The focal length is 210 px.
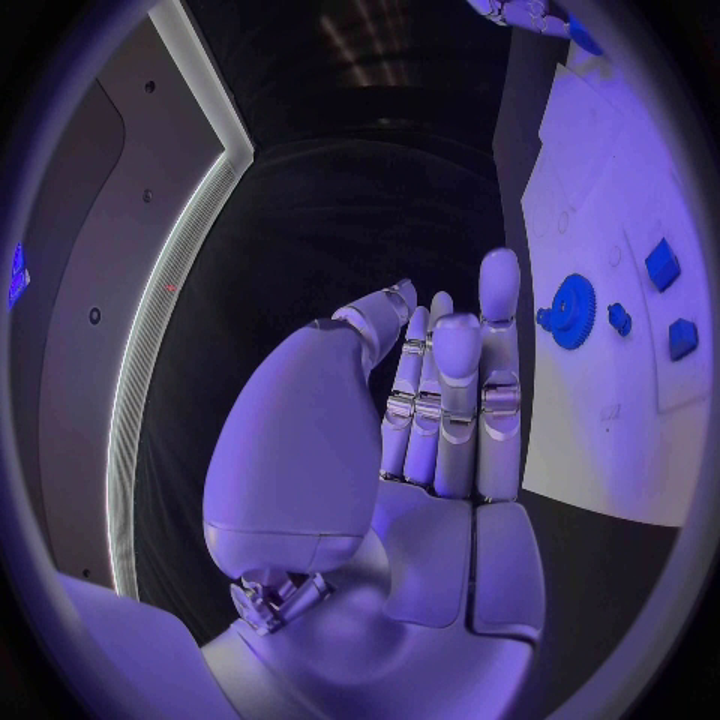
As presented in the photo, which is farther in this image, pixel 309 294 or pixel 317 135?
pixel 317 135

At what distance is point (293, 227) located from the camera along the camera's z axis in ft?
2.670

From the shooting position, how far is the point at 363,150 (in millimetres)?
856

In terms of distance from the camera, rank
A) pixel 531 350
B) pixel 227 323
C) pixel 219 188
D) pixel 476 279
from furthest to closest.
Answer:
pixel 219 188 > pixel 227 323 > pixel 476 279 > pixel 531 350

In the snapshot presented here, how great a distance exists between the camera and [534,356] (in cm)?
20.8

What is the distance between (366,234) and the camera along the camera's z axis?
0.724 meters

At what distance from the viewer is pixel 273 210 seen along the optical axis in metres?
0.879

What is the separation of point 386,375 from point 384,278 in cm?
28.0

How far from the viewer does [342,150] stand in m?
0.891

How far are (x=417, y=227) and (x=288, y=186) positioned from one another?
739 millimetres

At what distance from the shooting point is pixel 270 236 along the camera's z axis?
2.731 ft

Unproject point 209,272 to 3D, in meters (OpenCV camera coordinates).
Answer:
(-0.837, -0.379, 0.875)

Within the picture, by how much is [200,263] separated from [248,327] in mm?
651

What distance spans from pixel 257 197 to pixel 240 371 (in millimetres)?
858

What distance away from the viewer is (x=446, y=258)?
637 mm

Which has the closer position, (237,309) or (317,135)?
(237,309)

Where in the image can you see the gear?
(570, 312)

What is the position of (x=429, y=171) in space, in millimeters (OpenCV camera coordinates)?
(304, -681, 736)
